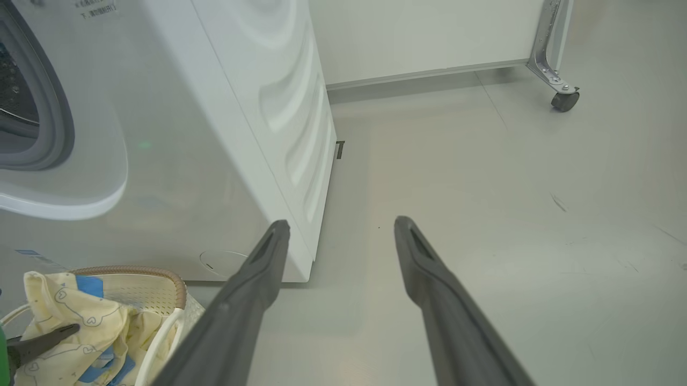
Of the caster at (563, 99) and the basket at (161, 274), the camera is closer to the basket.
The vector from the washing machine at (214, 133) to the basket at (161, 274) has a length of 265 millimetres.
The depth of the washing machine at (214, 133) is 224 millimetres.
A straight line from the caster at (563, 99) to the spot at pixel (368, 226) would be 609 millimetres long.
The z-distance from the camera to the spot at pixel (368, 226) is 536 millimetres.
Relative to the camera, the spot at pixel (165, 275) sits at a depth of 372 millimetres.
